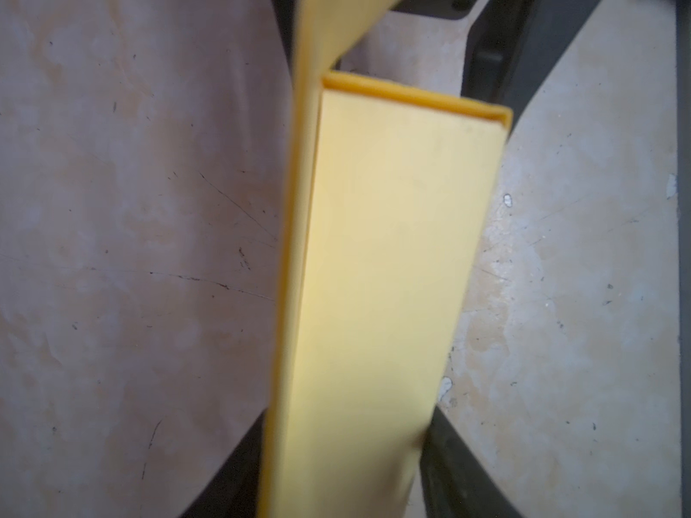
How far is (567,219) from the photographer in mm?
187

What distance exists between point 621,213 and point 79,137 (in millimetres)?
366

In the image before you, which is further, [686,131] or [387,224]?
[686,131]

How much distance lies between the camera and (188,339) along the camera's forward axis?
0.688 ft

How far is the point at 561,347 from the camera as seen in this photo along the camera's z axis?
19.4 centimetres

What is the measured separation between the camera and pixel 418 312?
68 millimetres

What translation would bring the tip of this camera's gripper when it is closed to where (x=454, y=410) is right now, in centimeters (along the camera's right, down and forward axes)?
(7.4, 4.9, 10.6)

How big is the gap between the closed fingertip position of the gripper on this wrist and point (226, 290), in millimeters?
141

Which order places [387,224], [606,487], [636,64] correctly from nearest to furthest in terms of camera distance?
[387,224] < [636,64] < [606,487]

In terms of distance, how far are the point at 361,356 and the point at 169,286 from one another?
0.189 meters

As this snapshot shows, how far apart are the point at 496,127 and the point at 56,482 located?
353 millimetres

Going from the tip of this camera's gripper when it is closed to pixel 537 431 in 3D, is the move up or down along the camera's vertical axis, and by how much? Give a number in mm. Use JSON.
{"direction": "down", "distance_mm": 61}

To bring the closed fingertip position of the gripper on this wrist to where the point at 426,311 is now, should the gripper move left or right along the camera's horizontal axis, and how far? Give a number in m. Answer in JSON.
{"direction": "right", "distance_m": 0.018}

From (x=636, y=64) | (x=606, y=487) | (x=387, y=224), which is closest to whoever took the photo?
(x=387, y=224)

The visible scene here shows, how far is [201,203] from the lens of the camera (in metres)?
0.201

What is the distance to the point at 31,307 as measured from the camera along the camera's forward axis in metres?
0.215

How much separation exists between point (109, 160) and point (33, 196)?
6.3 cm

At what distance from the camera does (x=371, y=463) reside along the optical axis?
7.7 cm

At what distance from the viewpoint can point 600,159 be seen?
183mm

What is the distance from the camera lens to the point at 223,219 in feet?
0.660

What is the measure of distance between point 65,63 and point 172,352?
7.86 inches

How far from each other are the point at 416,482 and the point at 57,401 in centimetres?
26.9

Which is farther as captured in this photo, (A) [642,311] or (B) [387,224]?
(A) [642,311]

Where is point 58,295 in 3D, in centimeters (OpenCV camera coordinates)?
(-20.8, 2.4, 21.3)

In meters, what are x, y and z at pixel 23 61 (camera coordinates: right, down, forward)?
(-0.221, -0.127, 0.201)

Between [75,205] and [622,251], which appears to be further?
[75,205]

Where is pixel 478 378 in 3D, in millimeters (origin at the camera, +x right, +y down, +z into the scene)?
(91, 76, 199)
